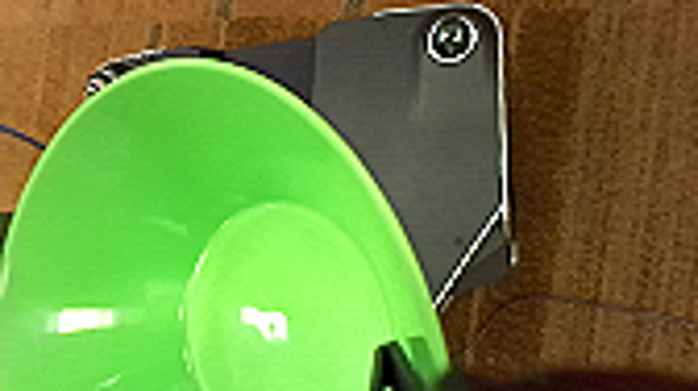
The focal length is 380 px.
I'm wondering how far point [342, 180] is from the green bowl at [209, 239]. [mm] A rough figure will do. Just the number.
Answer:
92
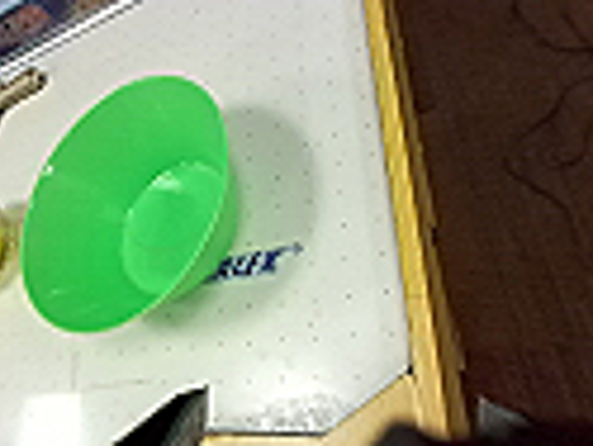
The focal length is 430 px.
I'm wondering how far the green bowl at [125, 201] is from point [509, 239]. [mm] A rough figure will do. Just the number.
Answer:
850
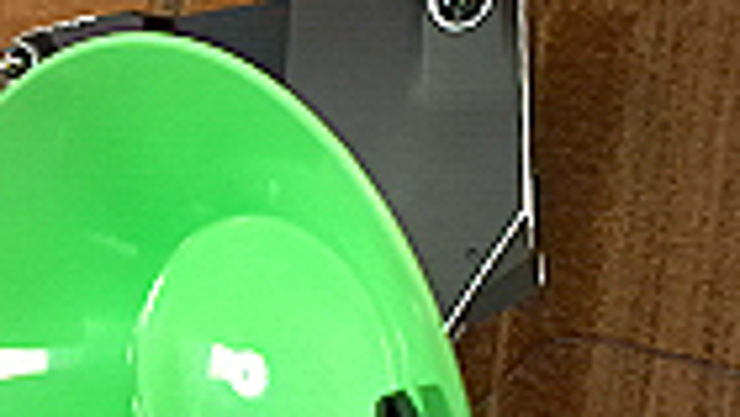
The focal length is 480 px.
I'm wondering how far the green bowl at [166, 287] is from point [473, 50]. [mm] A rough figure will do. Just the number.
Answer:
341
